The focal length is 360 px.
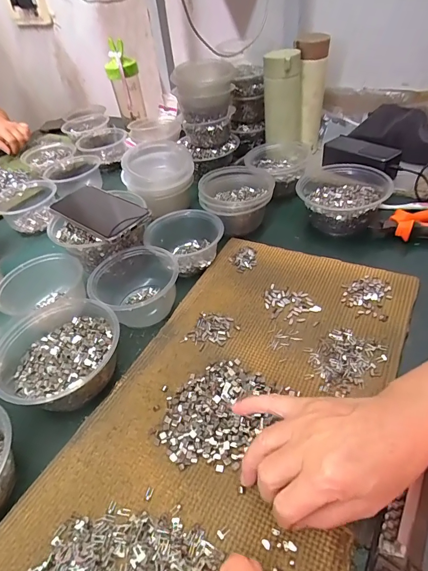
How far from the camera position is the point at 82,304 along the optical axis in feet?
1.44

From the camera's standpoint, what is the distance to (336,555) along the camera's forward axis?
10.39 inches

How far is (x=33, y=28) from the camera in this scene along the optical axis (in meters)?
1.10

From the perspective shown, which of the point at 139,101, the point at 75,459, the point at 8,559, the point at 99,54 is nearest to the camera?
the point at 8,559

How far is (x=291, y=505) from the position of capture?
0.25 m

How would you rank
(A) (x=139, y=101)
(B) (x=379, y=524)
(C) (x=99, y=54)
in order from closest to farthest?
(B) (x=379, y=524) → (A) (x=139, y=101) → (C) (x=99, y=54)

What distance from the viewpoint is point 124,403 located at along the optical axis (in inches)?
15.12

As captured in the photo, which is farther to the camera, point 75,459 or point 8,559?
point 75,459

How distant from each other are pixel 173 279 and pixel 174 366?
0.11 meters

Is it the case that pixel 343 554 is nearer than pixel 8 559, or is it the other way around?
pixel 343 554

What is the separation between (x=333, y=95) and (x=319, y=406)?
2.281ft

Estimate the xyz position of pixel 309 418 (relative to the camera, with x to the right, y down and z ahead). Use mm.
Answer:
(72, 100, 271)

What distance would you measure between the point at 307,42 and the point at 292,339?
0.50 metres

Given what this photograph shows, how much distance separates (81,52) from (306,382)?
1.19 m

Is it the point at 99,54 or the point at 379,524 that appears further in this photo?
the point at 99,54

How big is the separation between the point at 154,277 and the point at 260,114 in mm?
430

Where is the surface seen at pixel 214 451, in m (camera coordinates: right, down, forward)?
(0.000, 0.151, 0.326)

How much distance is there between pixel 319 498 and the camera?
0.780 ft

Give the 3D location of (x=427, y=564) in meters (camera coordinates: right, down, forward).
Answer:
(0.156, 0.203, 0.262)

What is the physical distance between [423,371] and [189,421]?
207 millimetres

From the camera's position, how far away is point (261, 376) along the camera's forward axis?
38.2 cm

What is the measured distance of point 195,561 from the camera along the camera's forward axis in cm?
27.1

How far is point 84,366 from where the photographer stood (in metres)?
0.37
